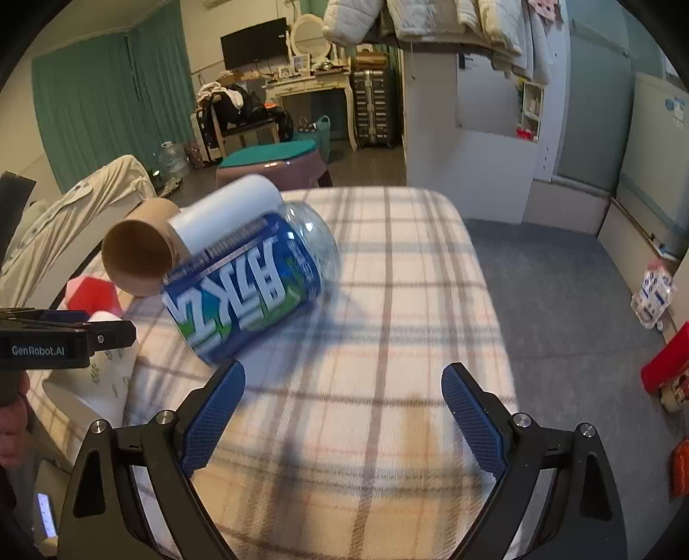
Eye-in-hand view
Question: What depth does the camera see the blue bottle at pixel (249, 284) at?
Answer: Approximately 140 millimeters

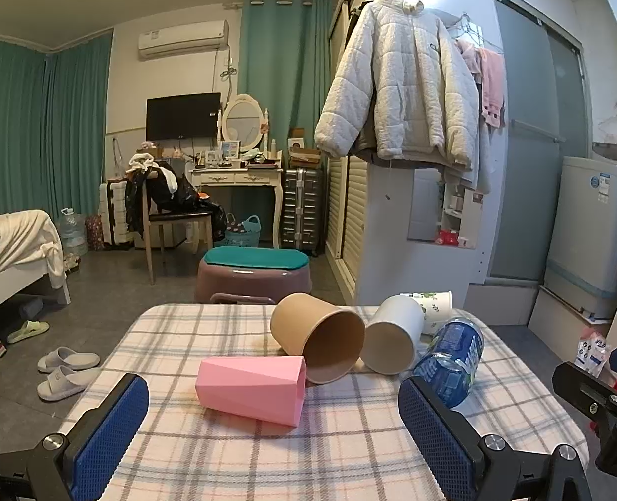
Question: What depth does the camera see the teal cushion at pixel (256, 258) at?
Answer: Approximately 884 millimeters

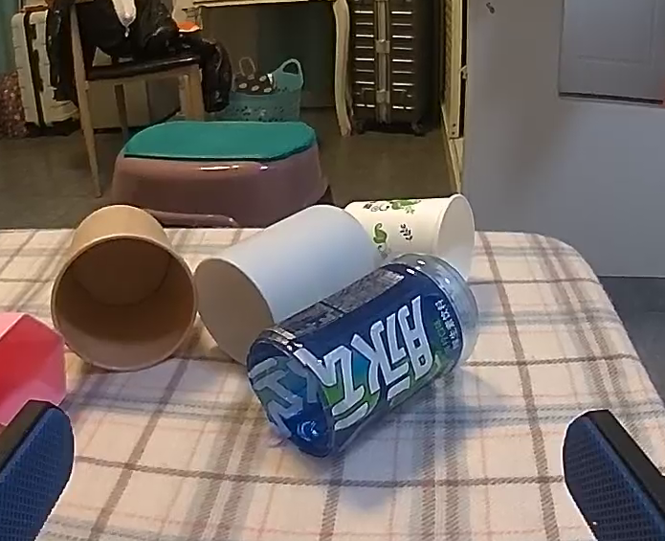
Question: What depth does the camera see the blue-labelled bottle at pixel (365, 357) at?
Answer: Approximately 262 millimeters

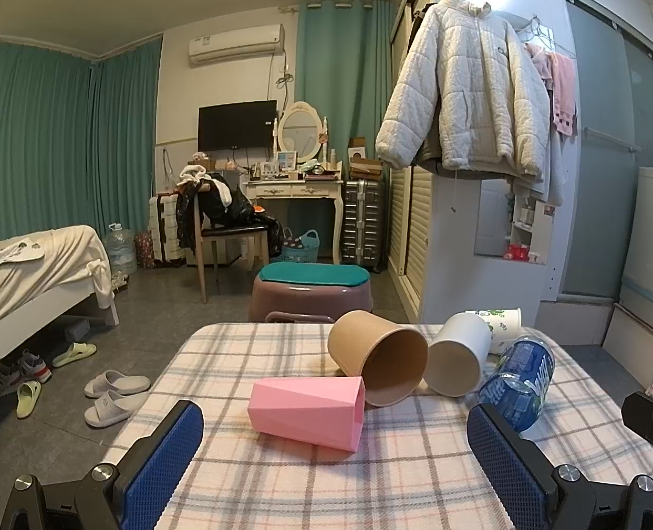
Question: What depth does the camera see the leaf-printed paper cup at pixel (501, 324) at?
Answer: Approximately 381 millimeters

